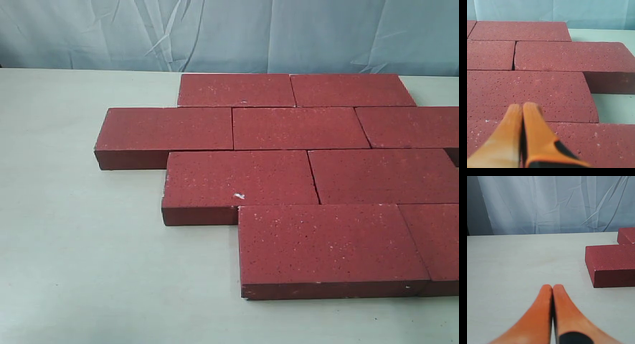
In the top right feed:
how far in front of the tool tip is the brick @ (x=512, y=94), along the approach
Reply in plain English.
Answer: The forward offset of the brick @ (x=512, y=94) from the gripper's fingertips along the gripper's axis is 7.9 in.
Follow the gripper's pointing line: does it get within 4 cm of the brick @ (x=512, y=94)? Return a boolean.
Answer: false
